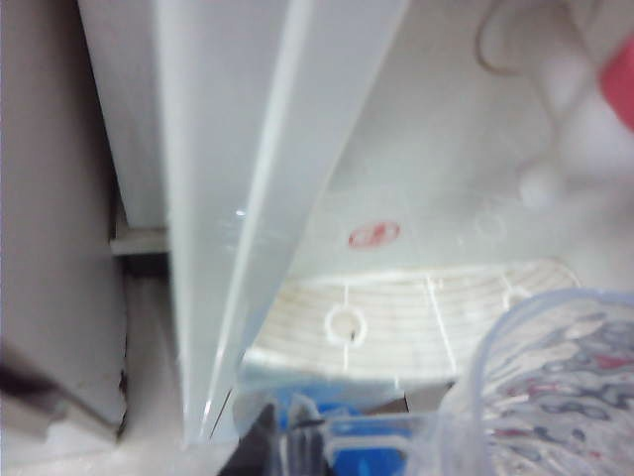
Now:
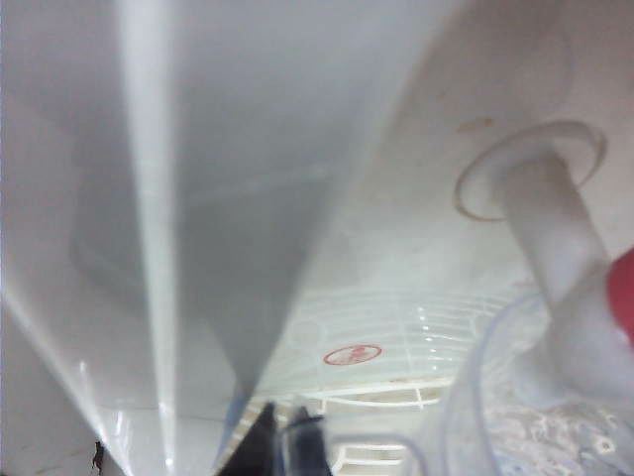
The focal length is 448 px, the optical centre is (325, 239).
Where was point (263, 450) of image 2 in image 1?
on the gripper
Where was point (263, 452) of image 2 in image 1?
on the gripper
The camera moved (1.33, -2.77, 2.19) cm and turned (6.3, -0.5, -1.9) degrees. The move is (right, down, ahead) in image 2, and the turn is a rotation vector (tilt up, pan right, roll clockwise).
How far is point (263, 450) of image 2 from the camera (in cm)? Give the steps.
Same point in image 1: it moves with the camera, so can't triangulate
Depth ≈ 8.1 cm
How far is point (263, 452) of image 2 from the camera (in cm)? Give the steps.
Same point in image 1: it moves with the camera, so can't triangulate
Depth ≈ 8.0 cm
